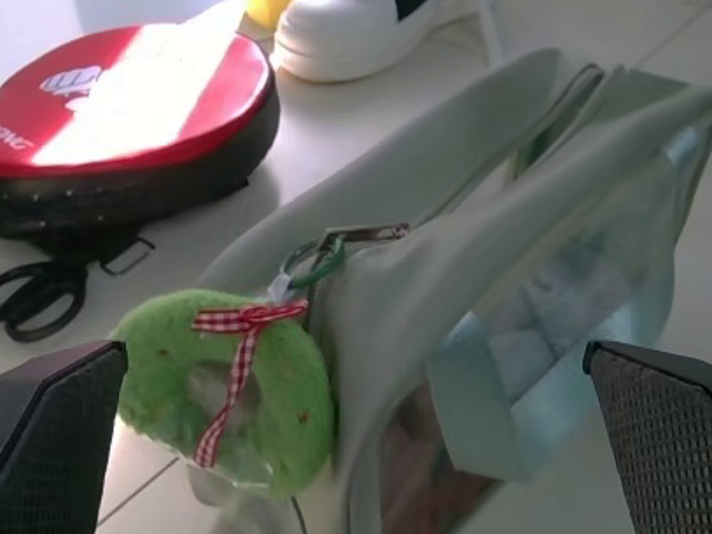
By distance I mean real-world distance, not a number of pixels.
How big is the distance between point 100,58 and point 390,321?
1.404 ft

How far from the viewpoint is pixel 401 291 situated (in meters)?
0.197

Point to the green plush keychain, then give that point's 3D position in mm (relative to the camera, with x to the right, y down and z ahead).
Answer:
(224, 391), at (-38, 36, 197)

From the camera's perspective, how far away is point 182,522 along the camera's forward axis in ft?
1.014

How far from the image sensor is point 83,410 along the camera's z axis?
0.261 ft

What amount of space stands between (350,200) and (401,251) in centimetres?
6.8

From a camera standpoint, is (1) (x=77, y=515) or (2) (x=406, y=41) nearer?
(1) (x=77, y=515)

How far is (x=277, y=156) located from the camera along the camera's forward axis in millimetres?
550

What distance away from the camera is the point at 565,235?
231 mm

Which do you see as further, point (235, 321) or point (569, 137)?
point (569, 137)

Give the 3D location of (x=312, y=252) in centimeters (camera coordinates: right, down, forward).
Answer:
(-1.3, -0.4, 20.9)

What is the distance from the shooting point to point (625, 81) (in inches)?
12.30

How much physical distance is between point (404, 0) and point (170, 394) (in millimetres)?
496

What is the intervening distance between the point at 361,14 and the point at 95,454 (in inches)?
22.21

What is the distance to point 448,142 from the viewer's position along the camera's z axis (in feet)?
0.962

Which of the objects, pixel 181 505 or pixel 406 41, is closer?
pixel 181 505

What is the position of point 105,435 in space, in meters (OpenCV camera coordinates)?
(-0.033, 0.022, 0.087)

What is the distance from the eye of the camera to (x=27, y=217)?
42.0 centimetres
